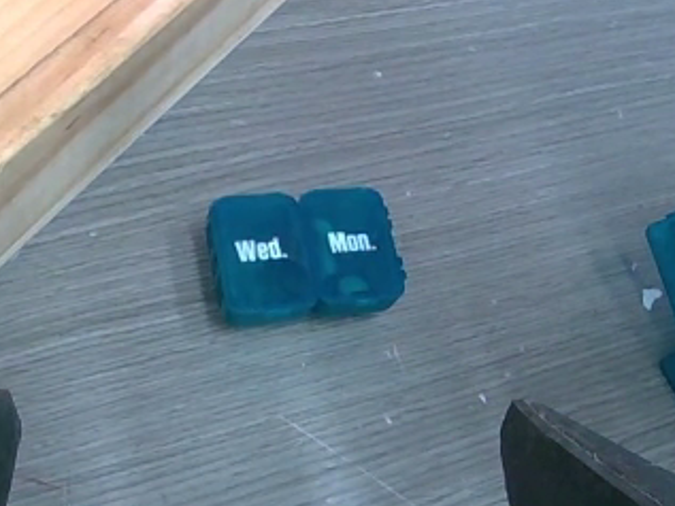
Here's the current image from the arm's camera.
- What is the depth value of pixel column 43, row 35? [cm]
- roughly 28.9 cm
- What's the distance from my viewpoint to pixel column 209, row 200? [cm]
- roughly 28.3 cm
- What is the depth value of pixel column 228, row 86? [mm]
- roughly 307 mm
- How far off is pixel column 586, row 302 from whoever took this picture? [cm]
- roughly 30.6 cm
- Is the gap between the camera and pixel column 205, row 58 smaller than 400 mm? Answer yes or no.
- yes
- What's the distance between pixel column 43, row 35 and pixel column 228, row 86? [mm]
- roughly 67 mm
